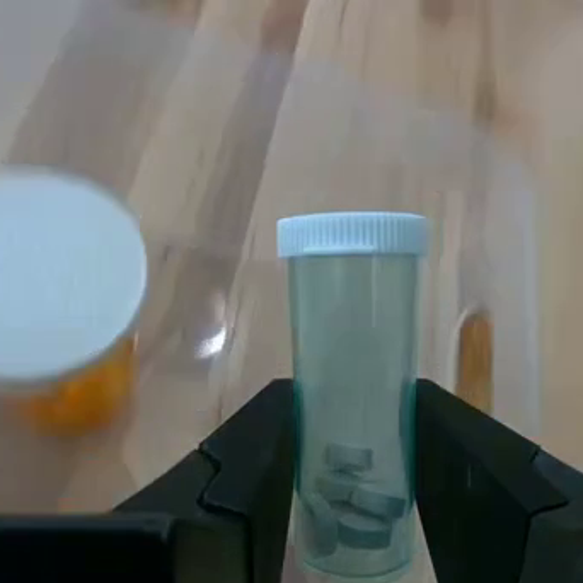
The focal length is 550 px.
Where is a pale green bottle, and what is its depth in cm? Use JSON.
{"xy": [352, 392], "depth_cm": 9.1}
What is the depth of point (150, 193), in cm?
20.5
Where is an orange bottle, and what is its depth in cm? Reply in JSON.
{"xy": [28, 307], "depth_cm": 11.0}
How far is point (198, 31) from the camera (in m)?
0.24
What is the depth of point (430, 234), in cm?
23.3
